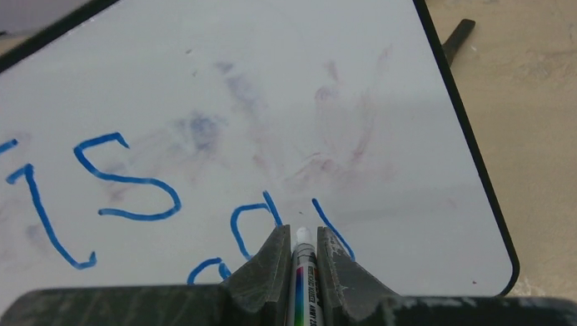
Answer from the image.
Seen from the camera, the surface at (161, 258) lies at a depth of 7.8 inches.
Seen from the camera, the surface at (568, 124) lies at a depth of 11.9 inches.
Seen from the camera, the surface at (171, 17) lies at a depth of 6.5 inches.
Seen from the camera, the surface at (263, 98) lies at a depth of 7.2 inches.
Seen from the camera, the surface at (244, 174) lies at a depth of 7.6 inches.
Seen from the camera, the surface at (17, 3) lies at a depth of 26.3 inches.
